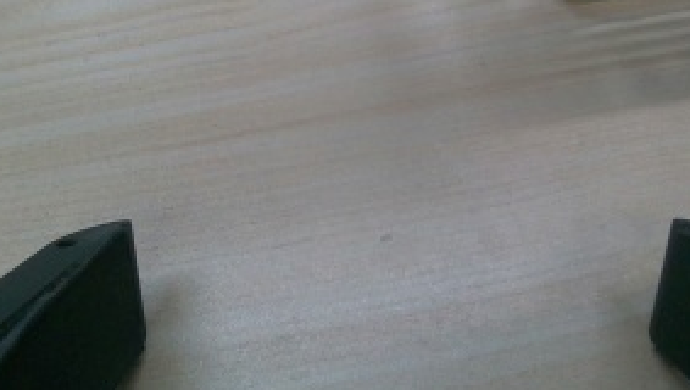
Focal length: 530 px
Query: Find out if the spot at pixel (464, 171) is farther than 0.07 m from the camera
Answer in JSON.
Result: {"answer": true}
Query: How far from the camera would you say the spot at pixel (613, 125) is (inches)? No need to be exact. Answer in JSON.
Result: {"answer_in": 5}
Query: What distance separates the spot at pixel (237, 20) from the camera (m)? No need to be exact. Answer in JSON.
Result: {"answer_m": 0.14}
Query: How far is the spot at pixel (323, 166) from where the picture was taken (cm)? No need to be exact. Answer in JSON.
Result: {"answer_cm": 11}
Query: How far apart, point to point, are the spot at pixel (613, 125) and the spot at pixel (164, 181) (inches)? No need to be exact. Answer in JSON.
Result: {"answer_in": 4}
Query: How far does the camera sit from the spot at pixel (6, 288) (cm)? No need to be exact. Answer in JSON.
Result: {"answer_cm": 6}
